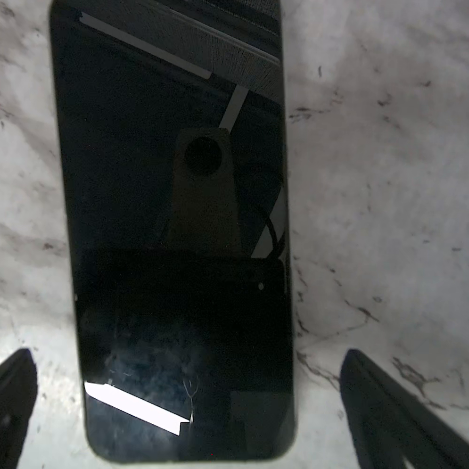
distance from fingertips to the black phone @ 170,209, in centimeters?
The fingertips are 4.5 cm from the black phone @ 170,209.

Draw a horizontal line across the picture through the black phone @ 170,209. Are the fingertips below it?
Yes.

